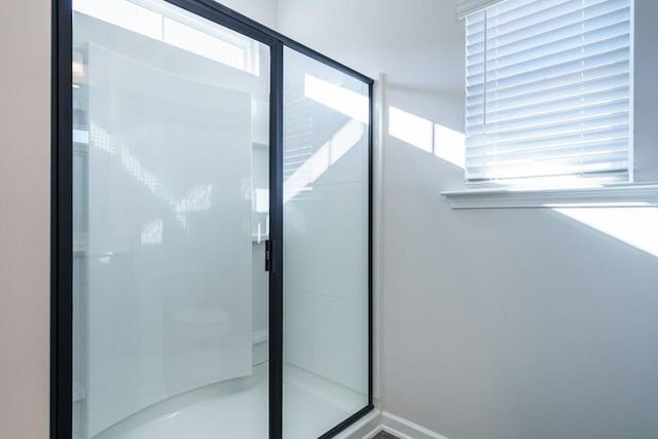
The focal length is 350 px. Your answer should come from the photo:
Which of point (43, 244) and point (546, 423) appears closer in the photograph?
point (43, 244)

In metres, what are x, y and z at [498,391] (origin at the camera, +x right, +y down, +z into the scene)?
(0.71, 0.72, 1.47)

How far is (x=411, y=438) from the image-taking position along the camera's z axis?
1705mm

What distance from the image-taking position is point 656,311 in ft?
3.76

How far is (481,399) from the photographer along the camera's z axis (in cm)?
151

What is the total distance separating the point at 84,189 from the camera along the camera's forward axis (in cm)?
103

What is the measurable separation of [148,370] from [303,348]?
63 cm

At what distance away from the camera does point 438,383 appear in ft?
5.39

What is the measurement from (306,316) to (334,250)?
34cm

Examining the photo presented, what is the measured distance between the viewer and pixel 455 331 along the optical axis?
1.58 meters

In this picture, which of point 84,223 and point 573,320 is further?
point 573,320

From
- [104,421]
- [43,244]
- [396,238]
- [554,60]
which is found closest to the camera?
[43,244]

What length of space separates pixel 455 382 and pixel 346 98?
145 cm

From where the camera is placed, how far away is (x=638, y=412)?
3.84 ft

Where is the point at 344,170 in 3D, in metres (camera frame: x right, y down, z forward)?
(0.08, -0.25, 1.76)

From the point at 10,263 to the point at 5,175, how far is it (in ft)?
0.75

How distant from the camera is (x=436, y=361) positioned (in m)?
1.65

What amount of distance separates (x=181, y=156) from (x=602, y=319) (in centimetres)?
162

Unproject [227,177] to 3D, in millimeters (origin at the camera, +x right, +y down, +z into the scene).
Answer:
(-400, -167, 1380)

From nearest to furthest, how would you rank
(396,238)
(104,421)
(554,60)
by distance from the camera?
(104,421), (554,60), (396,238)

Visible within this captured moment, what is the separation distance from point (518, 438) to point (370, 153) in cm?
143

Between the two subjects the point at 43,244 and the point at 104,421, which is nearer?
the point at 43,244

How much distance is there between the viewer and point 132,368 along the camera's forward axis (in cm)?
121
